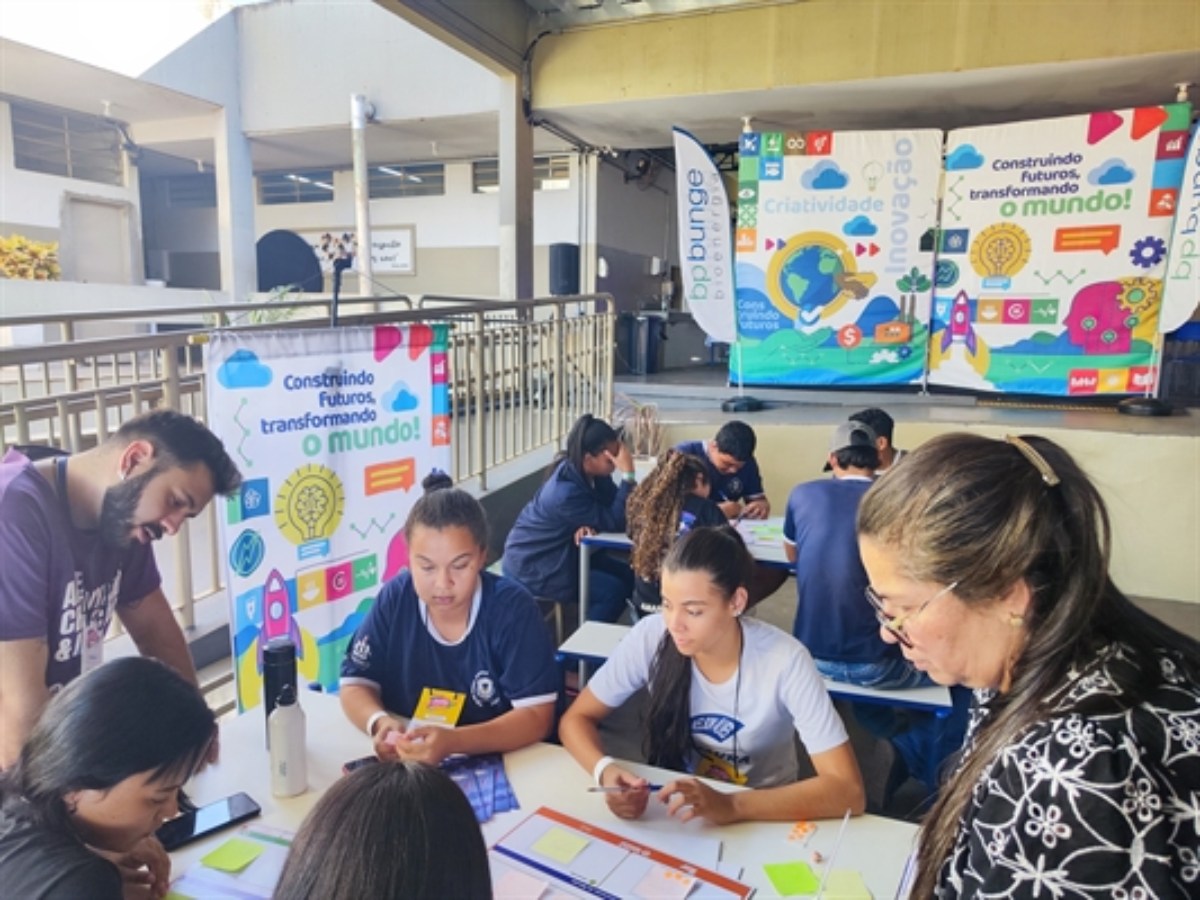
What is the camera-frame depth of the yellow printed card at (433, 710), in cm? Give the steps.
Edge pixels: (409, 727), (465, 694)
True size across the line of sight ~ 16.3 cm
Size in the image = sqrt((465 - 409)**2 + (727 - 694)**2) = 65 px
Focal length ~ 760 px
Distance from the camera = focal length * true size / size in the image = 760 * 16.3 / 65 = 190.6 cm
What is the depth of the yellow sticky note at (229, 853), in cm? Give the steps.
Edge pixels: (201, 863), (264, 846)
True size across the line of sight ~ 11.6 cm
Size in the image = sqrt((264 - 201)**2 + (863 - 846)**2) = 65 px
Distance from the camera = focal length * true size / size in the image = 760 * 11.6 / 65 = 135.6 cm
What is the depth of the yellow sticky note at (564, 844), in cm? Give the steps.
Edge pixels: (532, 849), (589, 838)
True size across the line of sight ~ 10.5 cm
Size in the image = sqrt((589 - 532)**2 + (849 - 838)**2) = 58 px
Distance from the camera = focal length * true size / size in the image = 760 * 10.5 / 58 = 137.6 cm
